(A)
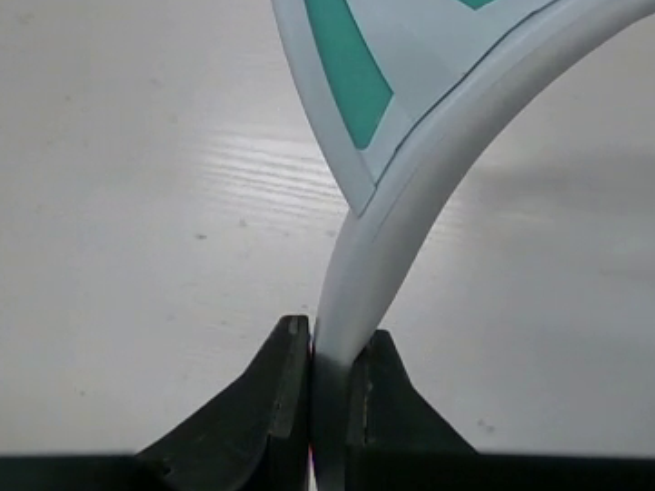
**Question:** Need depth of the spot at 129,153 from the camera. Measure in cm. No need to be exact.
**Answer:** Roughly 42 cm.

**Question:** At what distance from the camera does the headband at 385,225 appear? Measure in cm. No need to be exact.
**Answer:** Roughly 11 cm.

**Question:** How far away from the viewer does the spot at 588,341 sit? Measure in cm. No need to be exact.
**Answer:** Roughly 36 cm.

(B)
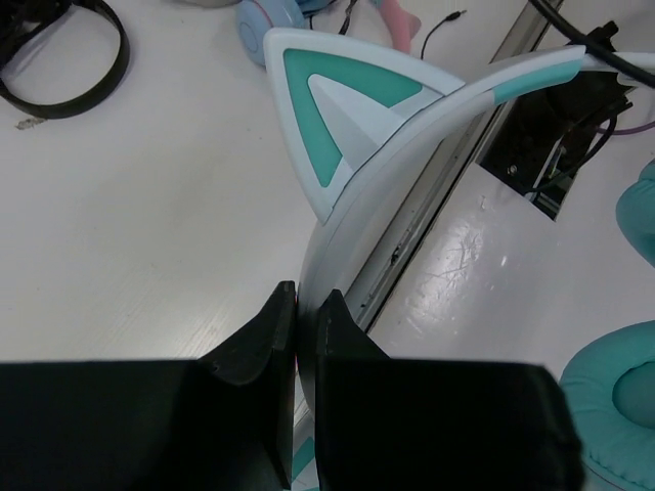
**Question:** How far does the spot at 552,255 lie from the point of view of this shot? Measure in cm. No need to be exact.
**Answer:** Roughly 49 cm.

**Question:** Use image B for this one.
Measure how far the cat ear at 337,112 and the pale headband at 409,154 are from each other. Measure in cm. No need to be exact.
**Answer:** Roughly 2 cm.

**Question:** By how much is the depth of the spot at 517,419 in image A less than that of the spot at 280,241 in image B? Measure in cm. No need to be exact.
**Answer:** 7 cm.

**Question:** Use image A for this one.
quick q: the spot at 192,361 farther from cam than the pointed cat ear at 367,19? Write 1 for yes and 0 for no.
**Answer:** 1

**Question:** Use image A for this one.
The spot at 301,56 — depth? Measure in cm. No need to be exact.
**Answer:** Roughly 11 cm.

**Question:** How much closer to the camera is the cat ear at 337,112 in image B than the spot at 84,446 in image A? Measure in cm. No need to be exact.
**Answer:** 32 cm.

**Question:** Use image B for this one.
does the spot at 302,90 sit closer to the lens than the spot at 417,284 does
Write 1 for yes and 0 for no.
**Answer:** 1

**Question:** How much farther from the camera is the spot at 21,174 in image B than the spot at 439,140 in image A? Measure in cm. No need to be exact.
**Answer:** 30 cm.

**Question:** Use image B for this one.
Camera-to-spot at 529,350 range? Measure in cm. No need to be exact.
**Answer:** Roughly 46 cm.

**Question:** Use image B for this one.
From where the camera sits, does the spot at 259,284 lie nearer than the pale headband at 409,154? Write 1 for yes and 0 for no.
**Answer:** 0

